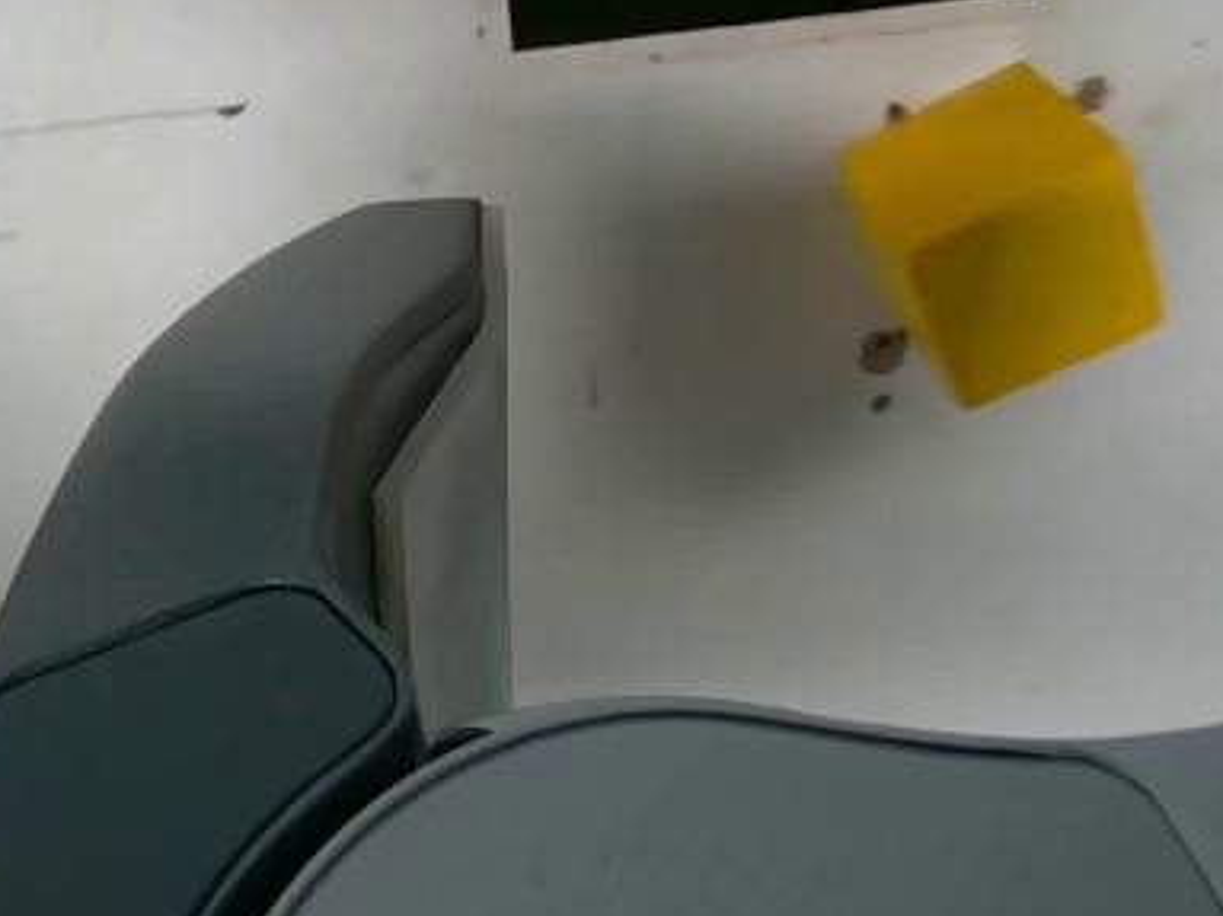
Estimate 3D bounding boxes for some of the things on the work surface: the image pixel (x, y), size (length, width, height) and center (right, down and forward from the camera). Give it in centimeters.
- yellow cube: [1007, 234], [4.1, 3.5, 4.8], [6.5, -4.3, 23.3] cm

